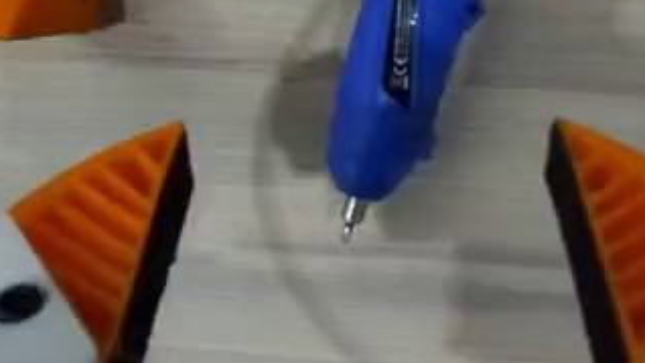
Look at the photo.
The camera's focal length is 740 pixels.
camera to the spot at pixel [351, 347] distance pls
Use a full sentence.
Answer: The spot at pixel [351, 347] sits 389 mm from the camera.
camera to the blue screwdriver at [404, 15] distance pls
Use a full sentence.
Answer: The blue screwdriver at [404, 15] sits 305 mm from the camera.
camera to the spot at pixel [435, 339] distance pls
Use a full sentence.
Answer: The spot at pixel [435, 339] sits 384 mm from the camera.
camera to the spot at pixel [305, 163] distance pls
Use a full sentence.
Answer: The spot at pixel [305, 163] sits 368 mm from the camera.
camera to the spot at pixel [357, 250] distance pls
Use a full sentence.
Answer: The spot at pixel [357, 250] sits 376 mm from the camera.
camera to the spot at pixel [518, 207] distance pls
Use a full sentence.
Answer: The spot at pixel [518, 207] sits 363 mm from the camera.
